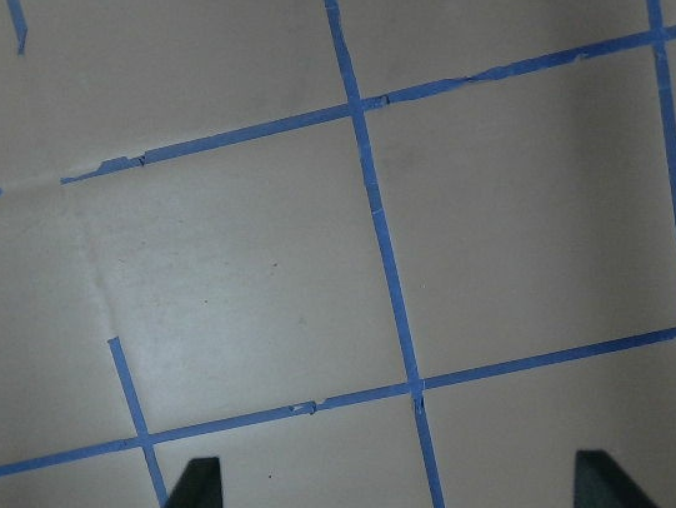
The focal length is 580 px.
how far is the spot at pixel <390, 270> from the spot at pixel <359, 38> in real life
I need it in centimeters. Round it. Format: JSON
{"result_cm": 19}
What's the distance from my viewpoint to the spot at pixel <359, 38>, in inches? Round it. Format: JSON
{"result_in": 18}
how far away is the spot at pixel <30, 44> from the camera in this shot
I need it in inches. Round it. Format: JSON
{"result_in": 18}
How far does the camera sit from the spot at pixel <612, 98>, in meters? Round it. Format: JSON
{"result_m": 0.45}
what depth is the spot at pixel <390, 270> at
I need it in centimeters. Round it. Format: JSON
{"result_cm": 48}
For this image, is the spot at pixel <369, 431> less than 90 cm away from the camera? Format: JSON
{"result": true}
